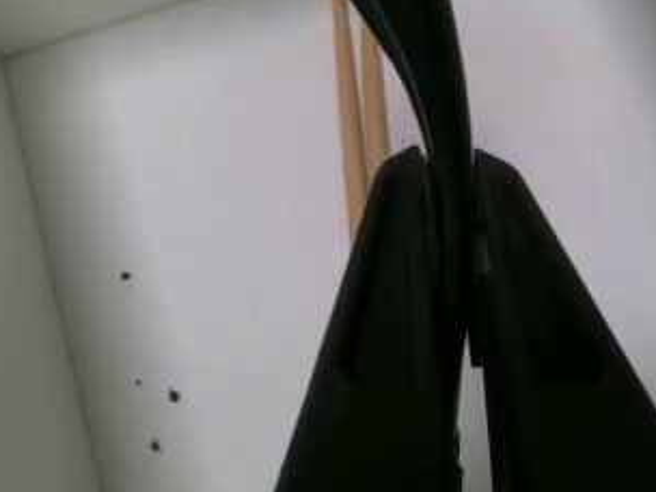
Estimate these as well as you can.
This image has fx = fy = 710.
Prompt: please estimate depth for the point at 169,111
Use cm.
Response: ~24.0 cm

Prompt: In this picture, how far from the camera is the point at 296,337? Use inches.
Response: ~8.7 in

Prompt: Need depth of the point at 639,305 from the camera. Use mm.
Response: ~214 mm

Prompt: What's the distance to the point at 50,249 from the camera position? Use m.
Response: ~0.240 m

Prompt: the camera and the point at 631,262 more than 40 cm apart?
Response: No

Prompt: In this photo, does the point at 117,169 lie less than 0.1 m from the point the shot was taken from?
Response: No

